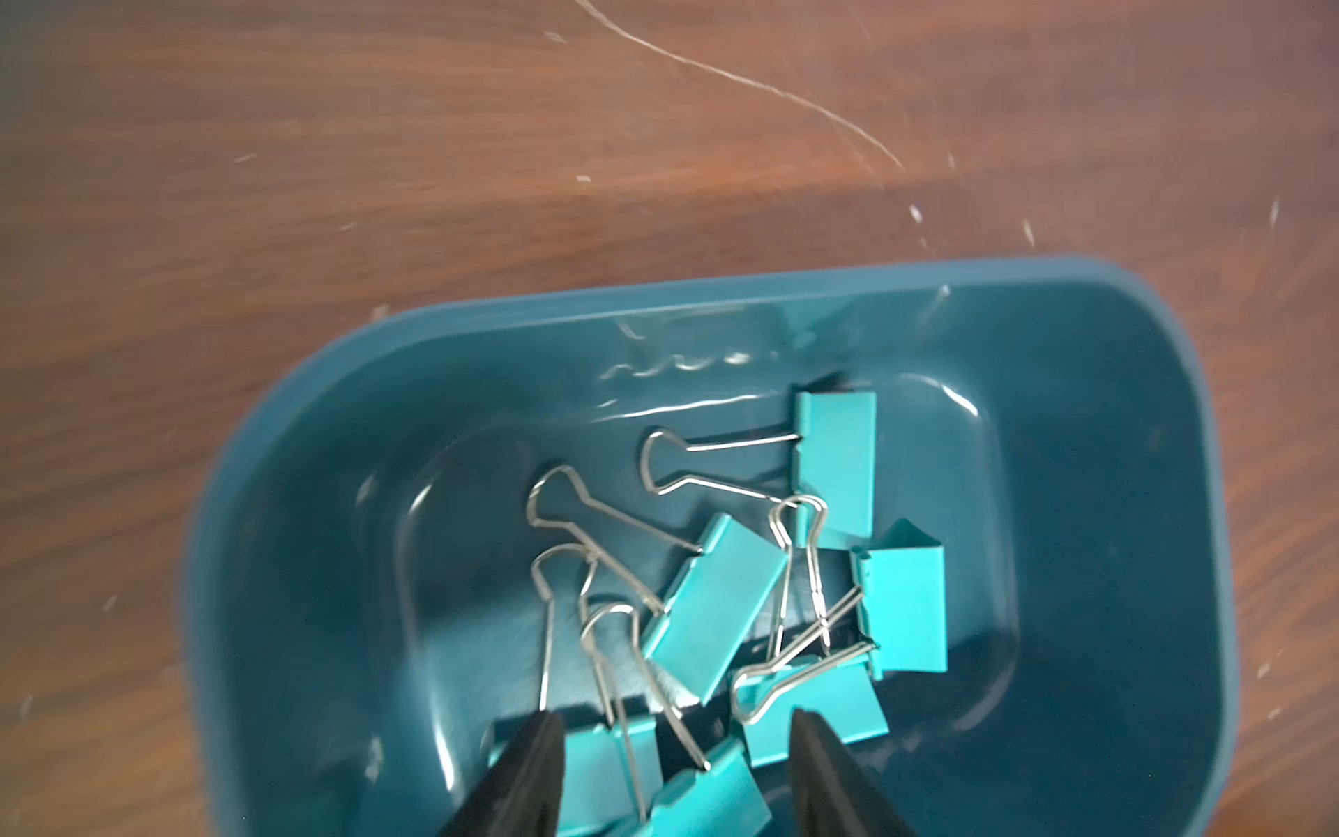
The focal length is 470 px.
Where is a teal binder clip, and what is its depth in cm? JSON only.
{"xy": [899, 570], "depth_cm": 16.7}
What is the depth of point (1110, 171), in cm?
21.5
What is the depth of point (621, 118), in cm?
15.7
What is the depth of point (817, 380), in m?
0.173
